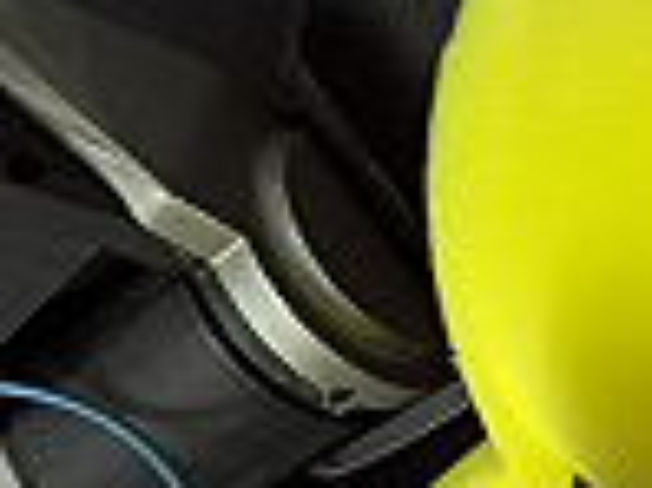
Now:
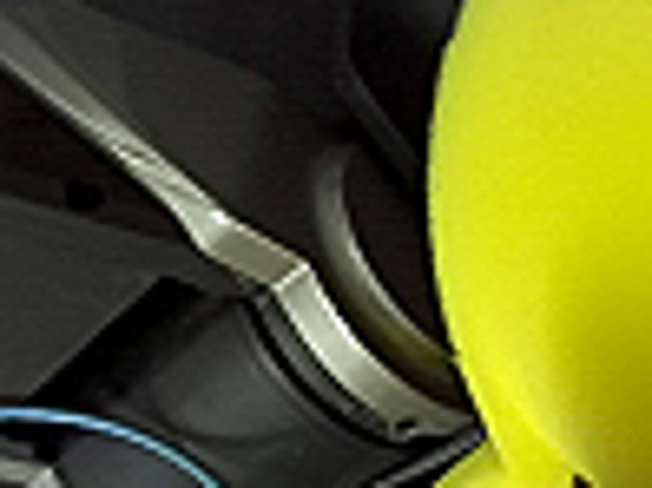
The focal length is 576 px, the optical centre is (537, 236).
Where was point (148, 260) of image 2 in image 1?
[89, 233]
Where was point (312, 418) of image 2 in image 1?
[254, 392]
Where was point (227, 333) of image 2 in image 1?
[169, 307]
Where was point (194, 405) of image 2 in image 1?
[138, 378]
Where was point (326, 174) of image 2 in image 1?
[268, 158]
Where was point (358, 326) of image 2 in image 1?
[298, 305]
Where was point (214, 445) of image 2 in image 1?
[156, 418]
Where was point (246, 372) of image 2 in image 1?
[188, 346]
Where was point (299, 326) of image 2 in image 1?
[239, 302]
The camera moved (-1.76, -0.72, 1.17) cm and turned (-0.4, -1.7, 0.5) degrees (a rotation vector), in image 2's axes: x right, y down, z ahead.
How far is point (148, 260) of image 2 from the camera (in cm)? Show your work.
Match in image 1: (89, 233)
Lens distortion: small
Corrected for the turn = (89, 233) rotated by (0.4, 1.7, -0.5) degrees = (116, 233)
Parallax in x = 116 - 148 = -32 px
Pixels from centre = 116 - 537 = -421 px
Depth = (focal length * move right - pixels from centre * move ahead) / parallax = (576 * (-1.76) - (-421) * 1.17) / (-32) = (-1013.76 - (-492.57)) / (-32) = -521.19 / (-32) = 16.3 cm
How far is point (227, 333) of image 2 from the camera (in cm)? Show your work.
Match in image 1: (169, 307)
Lens distortion: small
Corrected for the turn = (169, 307) rotated by (0.4, 1.7, -0.5) degrees = (194, 305)
Parallax in x = 194 - 227 = -33 px
Pixels from centre = 194 - 537 = -343 px
Depth = (focal length * move right - pixels from centre * move ahead) / parallax = (576 * (-1.76) - (-343) * 1.17) / (-33) = (-1013.76 - (-401.31)) / (-33) = -612.45 / (-33) = 18.6 cm
